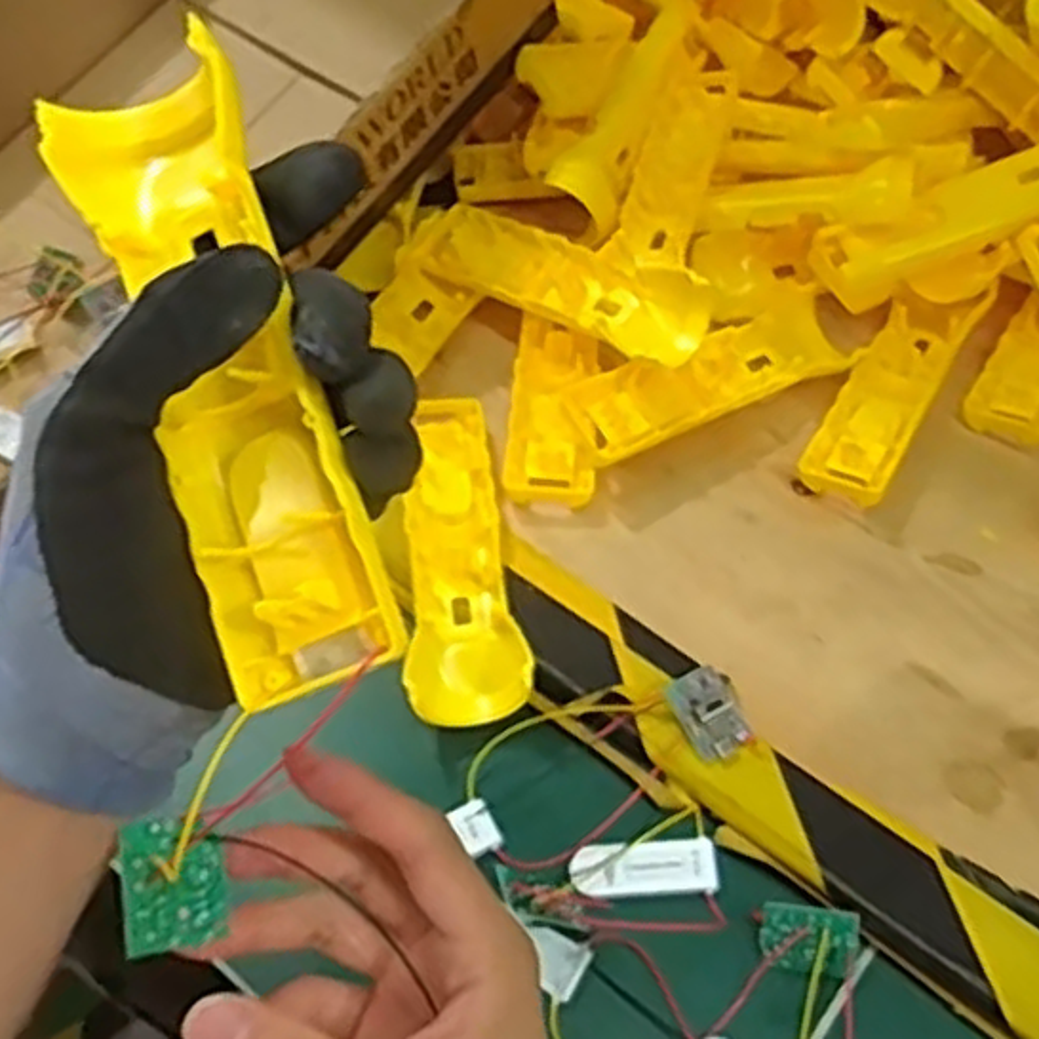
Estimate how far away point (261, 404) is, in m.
0.252
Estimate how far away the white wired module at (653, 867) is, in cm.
44.9
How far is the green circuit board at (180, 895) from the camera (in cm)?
30.4
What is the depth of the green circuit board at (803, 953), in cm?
43.2
